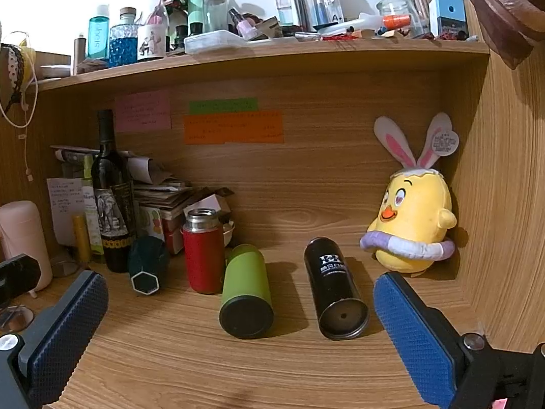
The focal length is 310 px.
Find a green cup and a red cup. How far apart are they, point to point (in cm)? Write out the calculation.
Green cup: pixel (245, 291), depth ≈ 36.1 cm
Red cup: pixel (202, 255), depth ≈ 45.4 cm
Offset across the image ≈ 6.6 cm
Depth offset = 45.4 - 36.1 = 9.3 cm
Distance = √(offset across the image² + depth offset²) = √(6.6² + 9.3²) = 11.4 cm
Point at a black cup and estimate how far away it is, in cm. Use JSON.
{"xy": [335, 289], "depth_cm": 35.4}
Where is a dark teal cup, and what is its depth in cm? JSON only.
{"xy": [145, 266], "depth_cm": 45.9}
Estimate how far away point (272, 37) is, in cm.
37.3
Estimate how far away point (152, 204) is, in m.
0.578
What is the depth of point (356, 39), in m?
0.334
